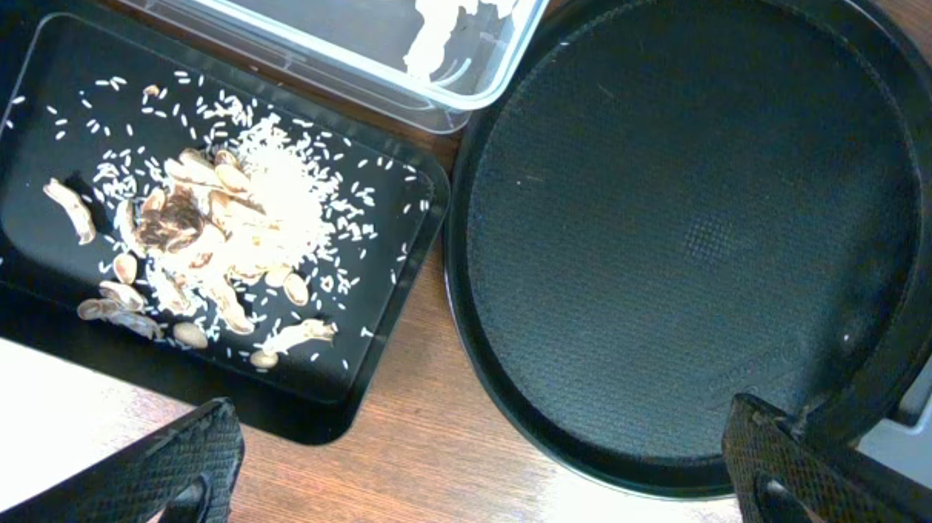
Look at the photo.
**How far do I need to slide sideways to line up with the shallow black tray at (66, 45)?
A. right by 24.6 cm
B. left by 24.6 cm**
B.

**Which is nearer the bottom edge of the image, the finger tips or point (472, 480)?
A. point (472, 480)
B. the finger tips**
A.

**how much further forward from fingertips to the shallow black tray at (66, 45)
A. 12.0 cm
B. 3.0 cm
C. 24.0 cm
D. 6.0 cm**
C.

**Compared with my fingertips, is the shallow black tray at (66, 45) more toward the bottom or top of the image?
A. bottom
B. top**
B.

